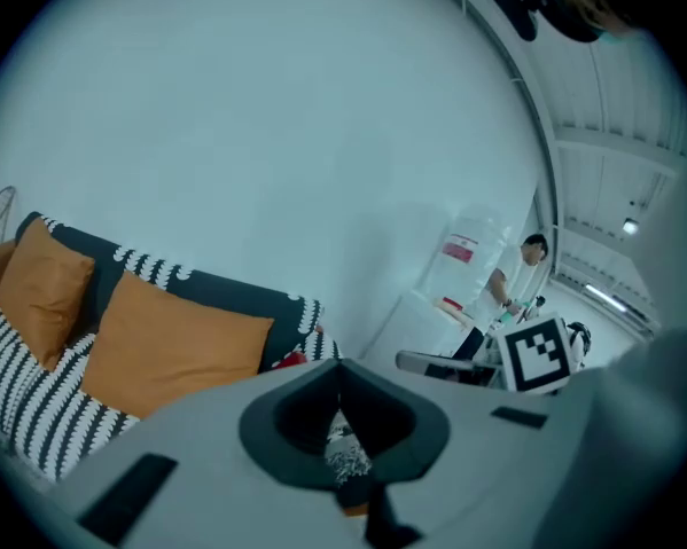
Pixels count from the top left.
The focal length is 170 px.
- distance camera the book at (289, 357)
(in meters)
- I'd say 0.569 m.
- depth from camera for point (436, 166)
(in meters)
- Depth: 0.651 m.
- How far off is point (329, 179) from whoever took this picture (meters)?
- Approximately 0.535 m.
